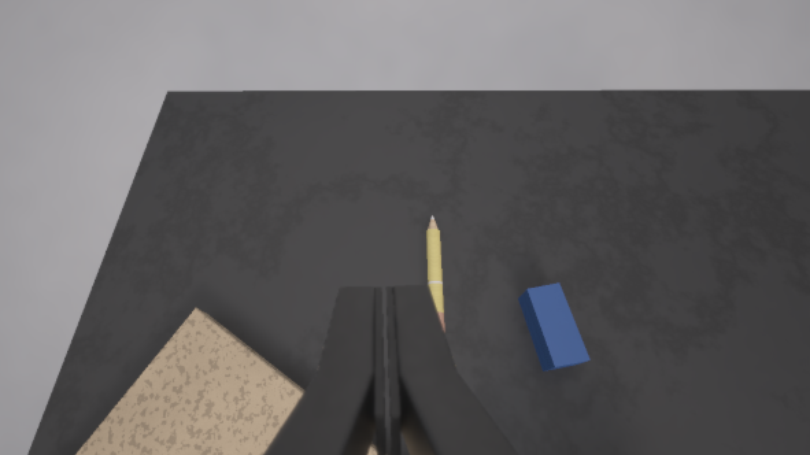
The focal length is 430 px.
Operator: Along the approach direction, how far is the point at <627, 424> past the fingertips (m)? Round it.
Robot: 0.10 m
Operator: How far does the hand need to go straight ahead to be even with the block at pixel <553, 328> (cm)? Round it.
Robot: 12 cm
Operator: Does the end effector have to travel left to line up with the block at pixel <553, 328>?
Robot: nope
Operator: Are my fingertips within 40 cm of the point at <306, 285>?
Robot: yep
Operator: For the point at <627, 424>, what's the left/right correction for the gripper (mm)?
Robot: 144 mm right
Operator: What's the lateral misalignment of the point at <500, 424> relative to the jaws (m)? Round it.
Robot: 0.07 m right
